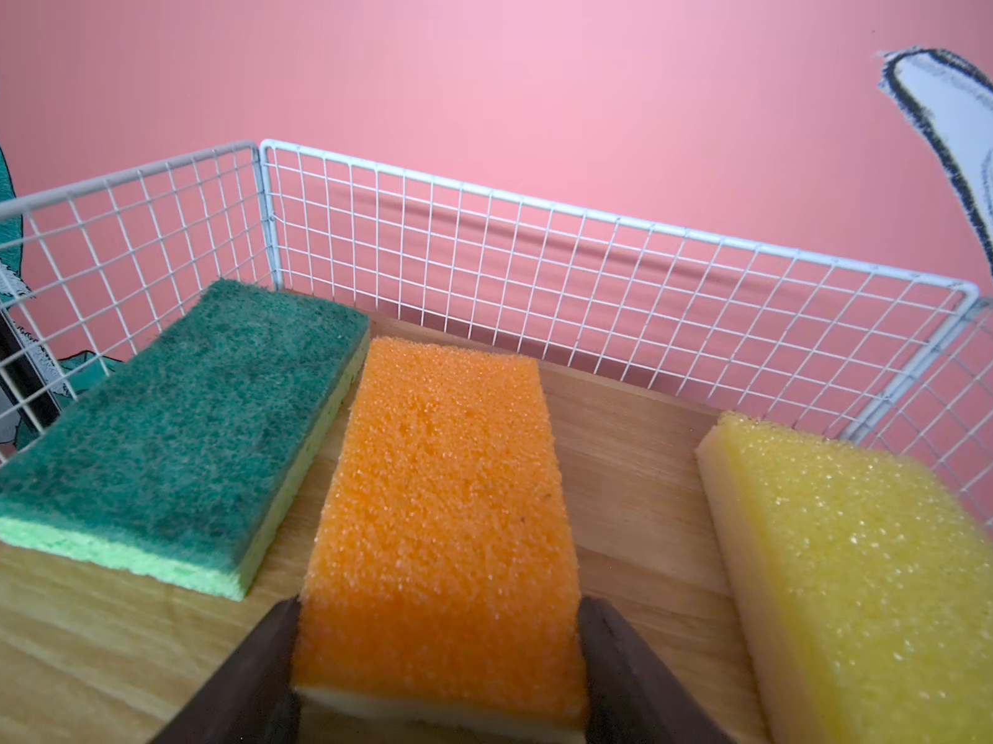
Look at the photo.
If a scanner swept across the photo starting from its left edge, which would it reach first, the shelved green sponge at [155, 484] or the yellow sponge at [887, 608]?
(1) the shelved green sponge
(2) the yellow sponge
1
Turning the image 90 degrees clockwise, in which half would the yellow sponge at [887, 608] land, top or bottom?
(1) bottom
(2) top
1
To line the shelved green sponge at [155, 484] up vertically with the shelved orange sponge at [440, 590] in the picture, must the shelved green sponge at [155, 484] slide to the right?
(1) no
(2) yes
2
